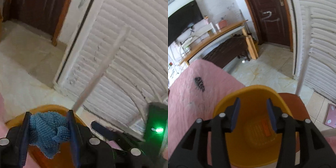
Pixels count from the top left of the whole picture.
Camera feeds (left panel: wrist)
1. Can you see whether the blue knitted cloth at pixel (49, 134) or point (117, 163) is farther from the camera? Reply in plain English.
Farther: the blue knitted cloth at pixel (49, 134)
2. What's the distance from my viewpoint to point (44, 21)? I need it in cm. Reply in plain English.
Point (44, 21) sits about 150.6 centimetres away.
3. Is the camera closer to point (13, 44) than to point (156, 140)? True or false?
false
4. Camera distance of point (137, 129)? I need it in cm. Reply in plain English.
Roughly 115.7 centimetres from the viewpoint.
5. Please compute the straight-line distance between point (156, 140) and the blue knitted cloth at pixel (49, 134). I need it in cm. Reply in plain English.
About 10.9 centimetres, straight-line.
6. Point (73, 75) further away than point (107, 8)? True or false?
true
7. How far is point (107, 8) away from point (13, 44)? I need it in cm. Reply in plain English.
I get 110.3 centimetres.
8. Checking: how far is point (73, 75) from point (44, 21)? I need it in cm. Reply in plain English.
93.4 centimetres
